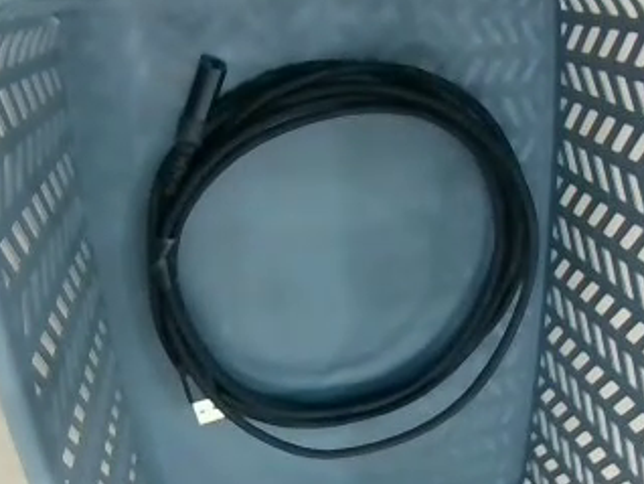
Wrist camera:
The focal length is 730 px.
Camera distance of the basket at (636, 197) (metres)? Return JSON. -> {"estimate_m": 0.258}
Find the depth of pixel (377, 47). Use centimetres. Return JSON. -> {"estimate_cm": 28.7}
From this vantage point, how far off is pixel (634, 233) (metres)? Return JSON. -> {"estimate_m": 0.261}
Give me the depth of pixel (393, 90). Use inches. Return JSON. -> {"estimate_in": 10.9}
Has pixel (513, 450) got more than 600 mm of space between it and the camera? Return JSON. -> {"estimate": false}
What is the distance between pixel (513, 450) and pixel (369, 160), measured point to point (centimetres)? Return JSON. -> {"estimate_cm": 18.1}
